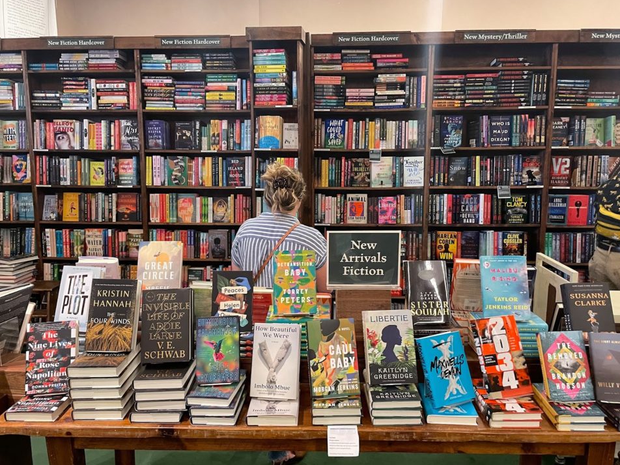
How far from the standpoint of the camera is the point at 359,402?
135 cm

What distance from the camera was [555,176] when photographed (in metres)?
3.69

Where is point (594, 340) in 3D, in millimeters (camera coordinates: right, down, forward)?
(898, 340, 1382)

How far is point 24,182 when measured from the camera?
3.83m

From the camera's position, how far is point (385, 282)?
1545 mm

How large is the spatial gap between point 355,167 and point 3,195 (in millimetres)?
3208

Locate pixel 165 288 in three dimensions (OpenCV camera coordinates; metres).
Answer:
(-0.54, 0.21, 1.60)

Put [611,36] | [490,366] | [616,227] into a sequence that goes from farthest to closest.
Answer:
[611,36], [616,227], [490,366]

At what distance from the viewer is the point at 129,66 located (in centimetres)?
374

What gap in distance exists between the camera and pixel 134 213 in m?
3.86

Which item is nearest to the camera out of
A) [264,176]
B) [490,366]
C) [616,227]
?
[490,366]

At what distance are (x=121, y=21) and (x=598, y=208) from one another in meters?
4.48

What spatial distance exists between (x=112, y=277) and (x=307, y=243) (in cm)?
88

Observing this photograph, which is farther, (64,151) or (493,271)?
(64,151)

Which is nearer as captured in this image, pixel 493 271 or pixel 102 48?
pixel 493 271

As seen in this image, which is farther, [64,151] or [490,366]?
[64,151]

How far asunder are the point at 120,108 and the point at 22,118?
3.77ft

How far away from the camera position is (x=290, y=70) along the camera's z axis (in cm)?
364

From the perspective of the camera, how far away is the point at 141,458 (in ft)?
7.89

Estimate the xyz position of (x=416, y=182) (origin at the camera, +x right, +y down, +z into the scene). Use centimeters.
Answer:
(91, -43, 369)

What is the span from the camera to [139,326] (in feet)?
5.22

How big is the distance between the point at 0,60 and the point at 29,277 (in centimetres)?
192

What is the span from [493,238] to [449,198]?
52cm
